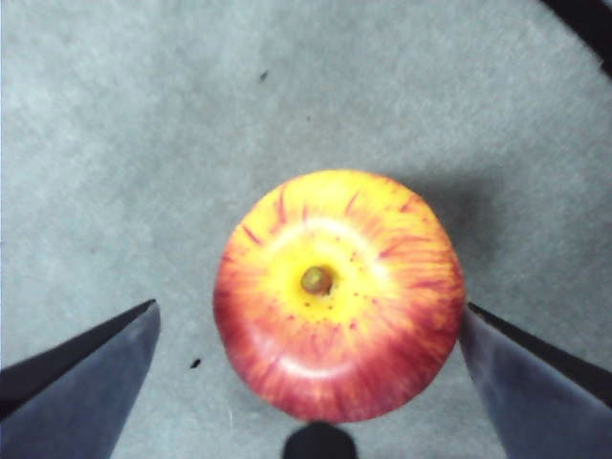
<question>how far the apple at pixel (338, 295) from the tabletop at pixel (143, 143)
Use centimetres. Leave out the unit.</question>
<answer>12.0</answer>
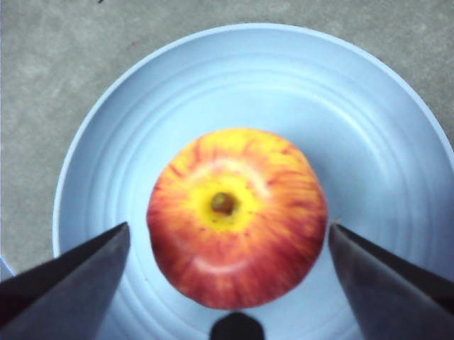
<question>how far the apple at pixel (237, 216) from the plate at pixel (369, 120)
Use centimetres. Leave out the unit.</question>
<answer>10.8</answer>
